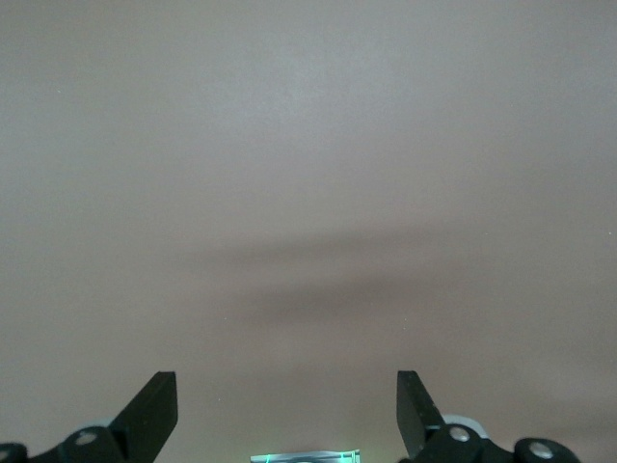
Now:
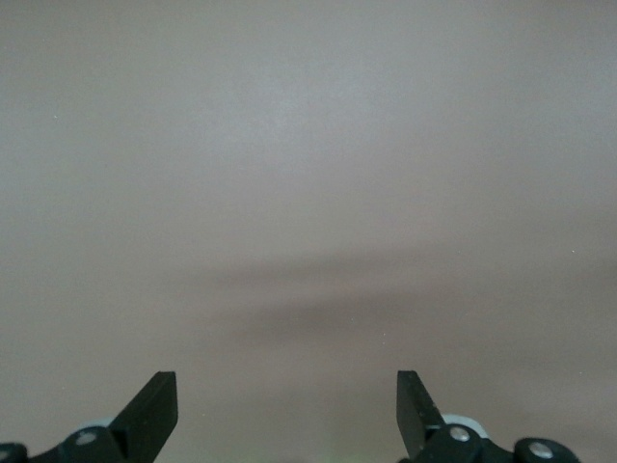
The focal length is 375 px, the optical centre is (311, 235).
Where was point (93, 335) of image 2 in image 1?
[105, 317]
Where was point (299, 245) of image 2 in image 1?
[316, 226]
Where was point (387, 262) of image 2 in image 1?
[408, 245]
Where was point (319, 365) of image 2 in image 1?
[335, 350]
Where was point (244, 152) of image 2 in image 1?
[258, 128]
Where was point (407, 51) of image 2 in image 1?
[435, 15]
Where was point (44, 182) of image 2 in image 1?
[50, 160]
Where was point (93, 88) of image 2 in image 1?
[98, 58]
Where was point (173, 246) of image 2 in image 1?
[184, 227]
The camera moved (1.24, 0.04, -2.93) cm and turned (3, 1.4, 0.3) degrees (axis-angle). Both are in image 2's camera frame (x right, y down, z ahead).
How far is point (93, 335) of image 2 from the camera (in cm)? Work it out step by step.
In image 1: (105, 317)
Lens distortion: small
Without the rotation = (105, 317) rotated by (-3, -1.4, -0.3) degrees = (91, 340)
Disparity in y = 340 − 335 = 5 px, too small to triangulate
Estimated depth ≈ 62.1 cm
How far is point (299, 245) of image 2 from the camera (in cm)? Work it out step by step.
In image 1: (316, 226)
Lens distortion: small
Without the rotation = (316, 226) rotated by (-3, -1.4, -0.3) degrees = (307, 246)
Disparity in x = 307 − 299 = 8 px, too small to triangulate
Estimated depth ≈ 60.0 cm
